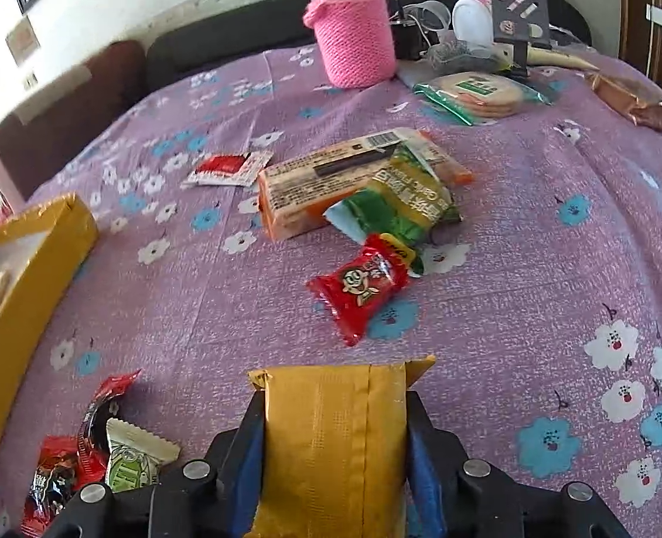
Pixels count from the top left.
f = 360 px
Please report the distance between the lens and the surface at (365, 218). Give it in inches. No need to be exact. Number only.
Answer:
7
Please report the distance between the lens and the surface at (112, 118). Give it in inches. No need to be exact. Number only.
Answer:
52
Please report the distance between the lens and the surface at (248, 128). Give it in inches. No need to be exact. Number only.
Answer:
12
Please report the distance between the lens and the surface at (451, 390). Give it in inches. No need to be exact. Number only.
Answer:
5
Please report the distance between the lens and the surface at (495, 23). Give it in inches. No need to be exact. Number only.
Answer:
10
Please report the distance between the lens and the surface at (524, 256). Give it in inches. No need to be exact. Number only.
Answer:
6
